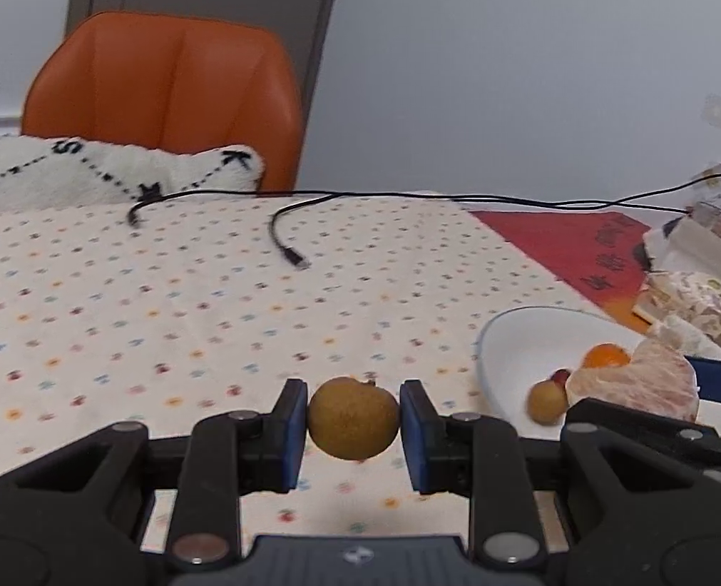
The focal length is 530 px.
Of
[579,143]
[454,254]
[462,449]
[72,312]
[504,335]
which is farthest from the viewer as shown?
[579,143]

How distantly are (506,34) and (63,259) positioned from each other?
1.093 meters

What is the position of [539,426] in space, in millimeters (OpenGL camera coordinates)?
(111, -84, -311)

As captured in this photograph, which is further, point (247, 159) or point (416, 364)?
point (247, 159)

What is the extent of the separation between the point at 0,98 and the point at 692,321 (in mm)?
1697

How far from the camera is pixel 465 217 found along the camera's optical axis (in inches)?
24.93

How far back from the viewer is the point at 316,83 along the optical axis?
69.78 inches

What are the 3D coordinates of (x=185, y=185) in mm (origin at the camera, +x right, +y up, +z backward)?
(-263, 160, -758)

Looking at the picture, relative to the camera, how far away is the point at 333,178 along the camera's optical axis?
68.76 inches

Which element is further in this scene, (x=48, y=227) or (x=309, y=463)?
(x=48, y=227)

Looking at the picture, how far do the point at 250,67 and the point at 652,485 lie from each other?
87.0cm

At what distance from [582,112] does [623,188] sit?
0.605 feet

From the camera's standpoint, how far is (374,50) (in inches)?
58.80

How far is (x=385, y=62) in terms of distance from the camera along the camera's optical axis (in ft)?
4.792

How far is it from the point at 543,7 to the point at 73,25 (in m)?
1.269

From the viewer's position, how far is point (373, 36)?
1.493 metres

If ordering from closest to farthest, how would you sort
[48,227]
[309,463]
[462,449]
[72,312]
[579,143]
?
1. [462,449]
2. [309,463]
3. [72,312]
4. [48,227]
5. [579,143]

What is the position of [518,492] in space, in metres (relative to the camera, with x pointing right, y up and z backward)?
(0.024, -0.031, -0.076)

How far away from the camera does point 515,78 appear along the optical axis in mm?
1102

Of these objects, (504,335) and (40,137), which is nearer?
(504,335)

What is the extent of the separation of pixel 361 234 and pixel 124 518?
1.502ft

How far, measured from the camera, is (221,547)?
0.062 meters

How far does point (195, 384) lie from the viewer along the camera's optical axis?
11.23 inches
